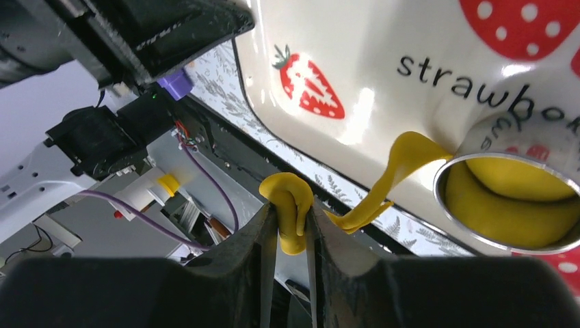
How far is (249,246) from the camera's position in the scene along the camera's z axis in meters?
0.085

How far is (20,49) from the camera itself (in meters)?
0.163

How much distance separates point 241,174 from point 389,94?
0.296 m

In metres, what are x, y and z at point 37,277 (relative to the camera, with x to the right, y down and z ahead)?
(-0.028, 0.012, 0.032)

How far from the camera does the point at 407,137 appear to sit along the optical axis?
17.1 cm

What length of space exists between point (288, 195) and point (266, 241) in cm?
3.2

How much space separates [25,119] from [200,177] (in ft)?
1.191

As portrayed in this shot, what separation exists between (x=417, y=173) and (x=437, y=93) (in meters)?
0.065

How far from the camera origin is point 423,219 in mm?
228

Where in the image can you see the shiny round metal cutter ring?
(479,133)

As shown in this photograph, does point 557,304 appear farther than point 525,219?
No

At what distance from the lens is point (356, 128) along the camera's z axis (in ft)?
0.698

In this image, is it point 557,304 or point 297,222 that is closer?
point 557,304

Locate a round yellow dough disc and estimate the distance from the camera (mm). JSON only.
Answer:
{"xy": [506, 205], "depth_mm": 159}

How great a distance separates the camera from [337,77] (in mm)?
193

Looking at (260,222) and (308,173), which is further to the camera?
(308,173)

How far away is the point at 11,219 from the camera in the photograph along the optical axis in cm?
33.1

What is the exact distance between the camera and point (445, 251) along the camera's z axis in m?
0.243

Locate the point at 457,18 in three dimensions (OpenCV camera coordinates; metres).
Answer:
(0.071, -0.064, 0.127)
